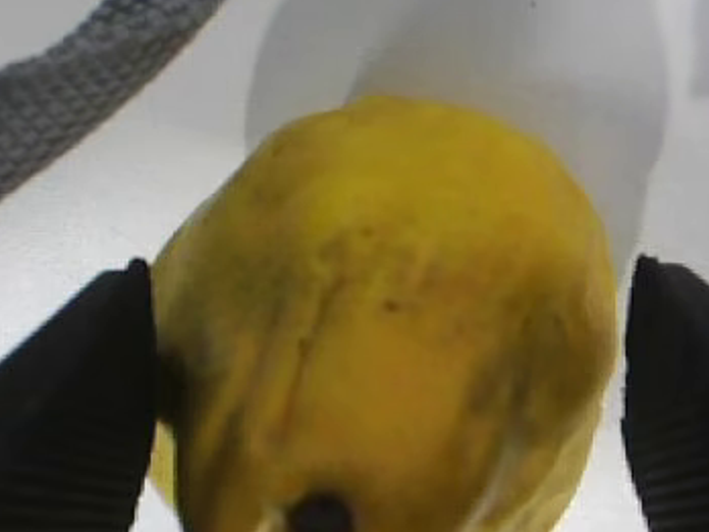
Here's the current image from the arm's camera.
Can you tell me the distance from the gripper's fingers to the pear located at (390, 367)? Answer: 1.6 centimeters
